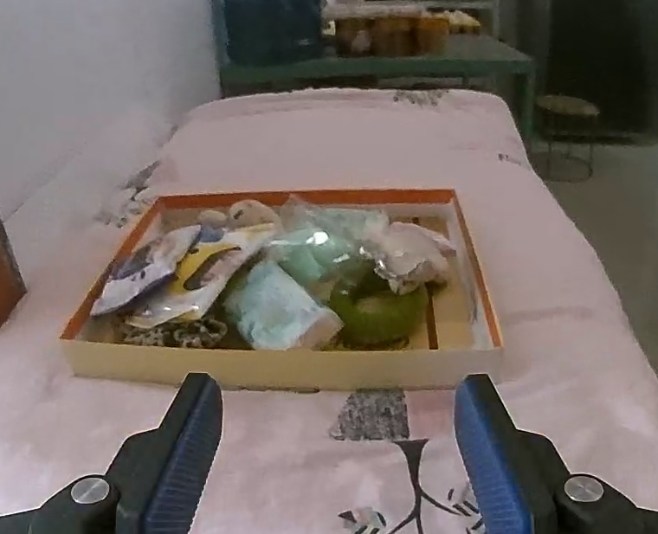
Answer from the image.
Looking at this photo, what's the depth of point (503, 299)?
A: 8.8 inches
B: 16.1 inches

B

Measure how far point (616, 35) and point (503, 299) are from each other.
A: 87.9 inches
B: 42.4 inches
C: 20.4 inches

A

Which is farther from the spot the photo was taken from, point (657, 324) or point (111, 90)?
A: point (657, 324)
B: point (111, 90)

A

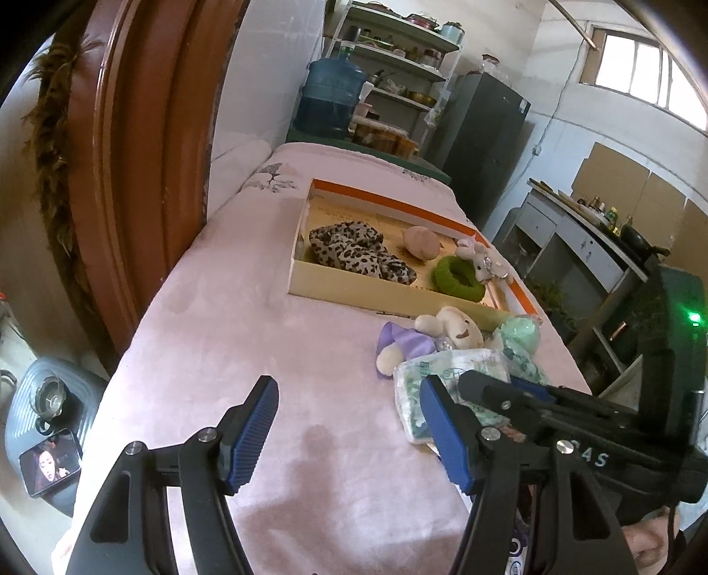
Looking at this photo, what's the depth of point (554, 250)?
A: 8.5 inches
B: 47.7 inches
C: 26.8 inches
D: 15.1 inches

B

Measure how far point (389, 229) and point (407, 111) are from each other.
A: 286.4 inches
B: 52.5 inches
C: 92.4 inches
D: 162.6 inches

C

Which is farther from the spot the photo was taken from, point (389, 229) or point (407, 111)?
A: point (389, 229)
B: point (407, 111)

B

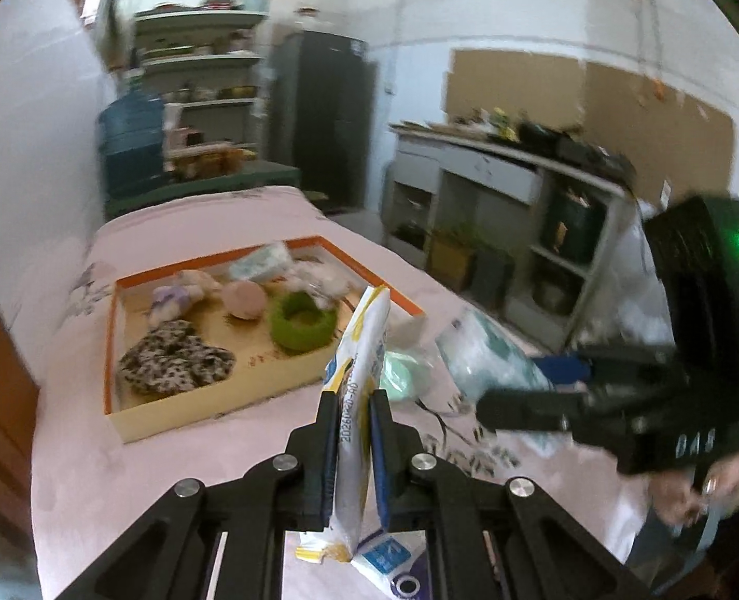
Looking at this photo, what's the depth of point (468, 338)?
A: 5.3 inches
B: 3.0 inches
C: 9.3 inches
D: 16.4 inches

A

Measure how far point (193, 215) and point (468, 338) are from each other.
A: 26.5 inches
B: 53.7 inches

A

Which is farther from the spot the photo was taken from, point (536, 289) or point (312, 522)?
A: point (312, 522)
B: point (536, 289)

B

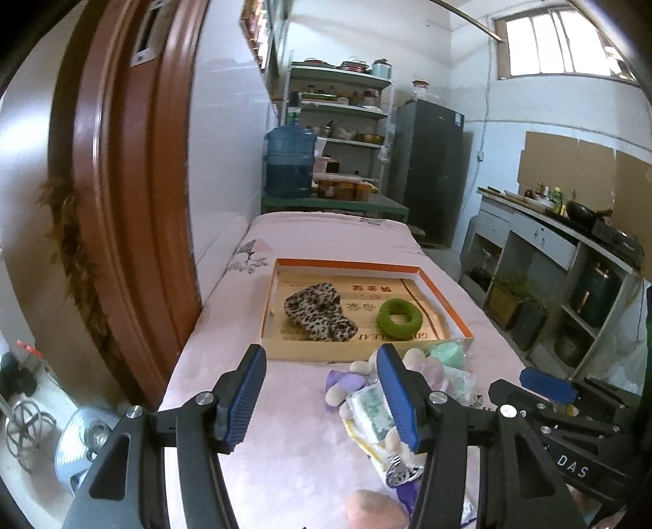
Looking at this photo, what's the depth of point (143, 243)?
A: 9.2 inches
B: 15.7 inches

A

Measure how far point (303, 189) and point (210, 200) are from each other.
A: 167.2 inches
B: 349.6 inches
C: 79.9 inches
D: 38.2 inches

D

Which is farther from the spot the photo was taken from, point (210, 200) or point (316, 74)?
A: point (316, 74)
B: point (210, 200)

A

